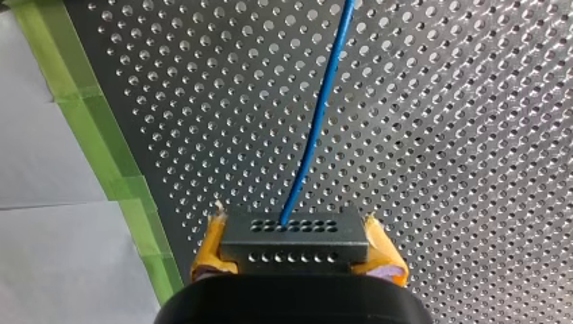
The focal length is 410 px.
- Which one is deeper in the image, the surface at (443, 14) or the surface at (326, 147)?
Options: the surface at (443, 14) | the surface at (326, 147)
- the surface at (326, 147)
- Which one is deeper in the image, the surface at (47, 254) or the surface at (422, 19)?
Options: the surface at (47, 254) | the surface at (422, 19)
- the surface at (47, 254)
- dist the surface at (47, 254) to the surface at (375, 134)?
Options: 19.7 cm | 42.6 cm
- 42.6 cm
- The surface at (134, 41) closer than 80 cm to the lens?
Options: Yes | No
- Yes
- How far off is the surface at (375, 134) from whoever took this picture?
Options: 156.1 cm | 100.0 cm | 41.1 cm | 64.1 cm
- 41.1 cm
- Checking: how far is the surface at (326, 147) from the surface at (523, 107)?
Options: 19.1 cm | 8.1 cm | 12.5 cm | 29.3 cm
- 19.1 cm
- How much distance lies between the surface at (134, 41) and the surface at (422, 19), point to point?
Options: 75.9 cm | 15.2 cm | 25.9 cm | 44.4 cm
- 25.9 cm
